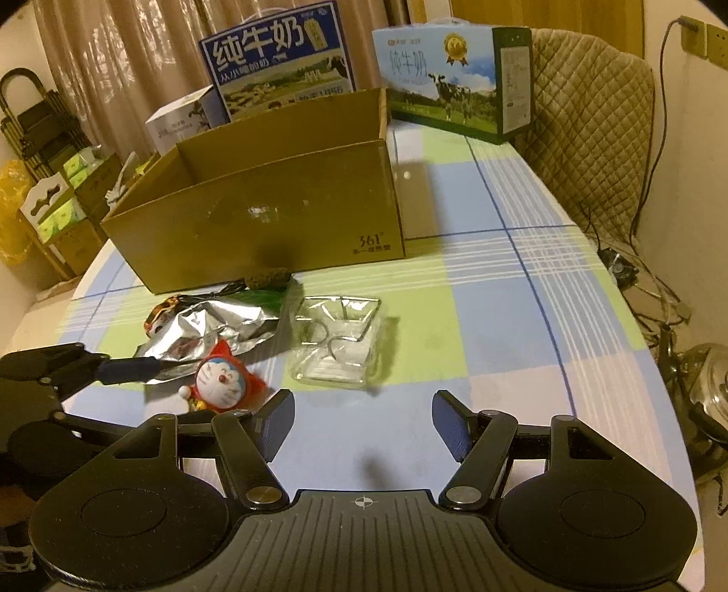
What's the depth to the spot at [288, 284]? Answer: Depth: 329 millimeters.
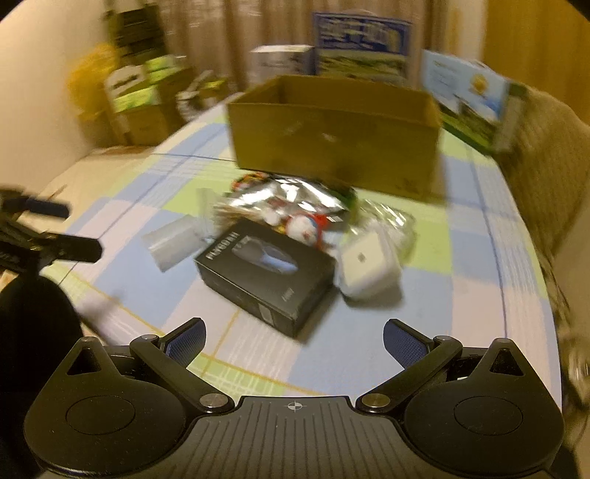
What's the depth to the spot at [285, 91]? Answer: Depth: 539 millimeters.
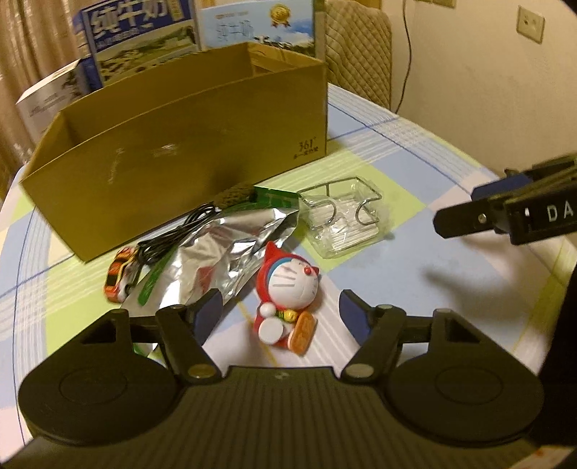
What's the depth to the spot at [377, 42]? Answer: Depth: 732 millimeters.
